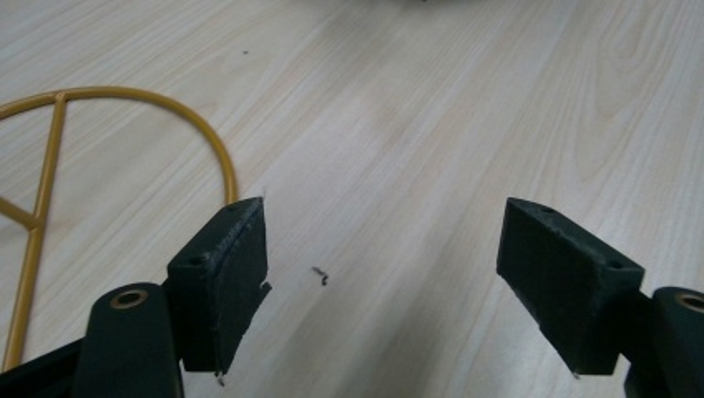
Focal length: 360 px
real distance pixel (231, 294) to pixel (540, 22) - 23 centimeters
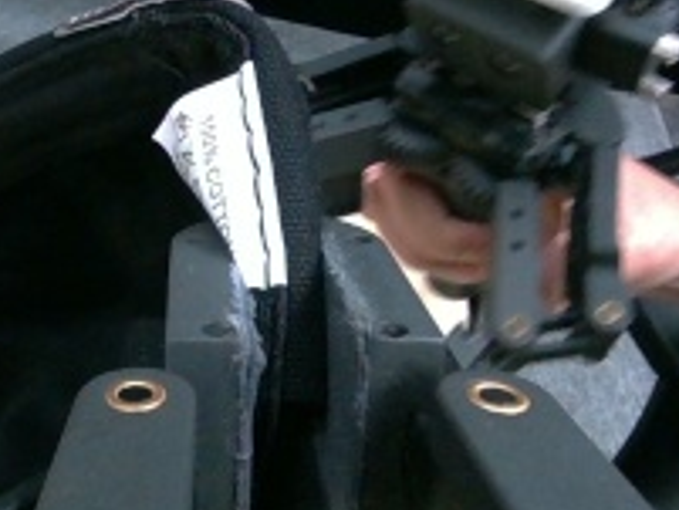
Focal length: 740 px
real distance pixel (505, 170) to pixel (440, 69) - 4 centimeters
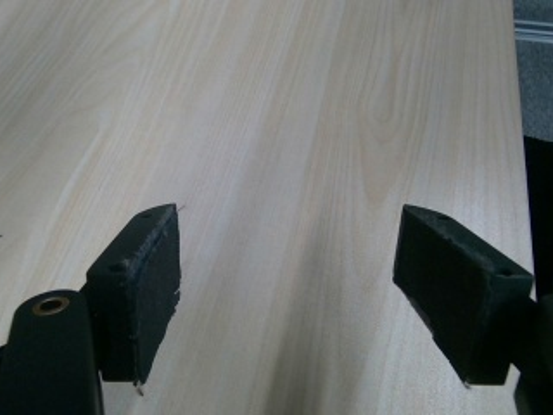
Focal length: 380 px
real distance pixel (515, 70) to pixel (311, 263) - 17 centimeters
